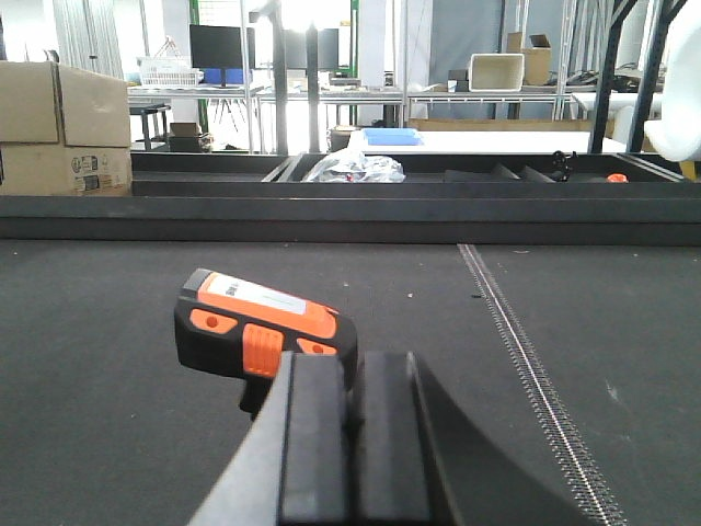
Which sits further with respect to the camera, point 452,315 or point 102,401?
point 452,315

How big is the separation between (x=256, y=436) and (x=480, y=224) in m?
0.869

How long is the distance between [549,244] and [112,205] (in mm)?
745

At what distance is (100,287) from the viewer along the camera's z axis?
76.4 centimetres

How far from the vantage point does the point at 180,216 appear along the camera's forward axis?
0.936 meters

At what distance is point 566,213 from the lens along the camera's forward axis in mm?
911

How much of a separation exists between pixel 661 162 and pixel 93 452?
6.182 ft

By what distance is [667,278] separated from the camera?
2.574ft

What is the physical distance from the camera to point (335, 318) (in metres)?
0.331

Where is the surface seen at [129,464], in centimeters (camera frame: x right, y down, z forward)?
(-17.5, 17.4, 44.0)

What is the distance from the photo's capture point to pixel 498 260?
0.859 metres

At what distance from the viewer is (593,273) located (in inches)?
31.84

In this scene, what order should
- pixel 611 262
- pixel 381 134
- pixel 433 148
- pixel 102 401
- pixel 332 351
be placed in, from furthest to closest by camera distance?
pixel 381 134 → pixel 433 148 → pixel 611 262 → pixel 102 401 → pixel 332 351

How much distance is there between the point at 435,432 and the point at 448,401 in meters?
0.013

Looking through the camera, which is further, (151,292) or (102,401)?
(151,292)

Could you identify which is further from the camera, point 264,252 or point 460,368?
point 264,252

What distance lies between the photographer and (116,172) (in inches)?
44.47

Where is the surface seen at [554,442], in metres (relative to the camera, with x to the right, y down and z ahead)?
(0.175, 0.165, 0.464)

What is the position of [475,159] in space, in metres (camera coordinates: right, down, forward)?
(0.457, -0.315, 1.948)

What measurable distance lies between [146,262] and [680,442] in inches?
28.63

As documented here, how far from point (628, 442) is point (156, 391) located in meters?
0.429

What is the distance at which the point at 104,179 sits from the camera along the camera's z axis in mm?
1077

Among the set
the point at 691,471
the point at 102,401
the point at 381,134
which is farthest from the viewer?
the point at 381,134
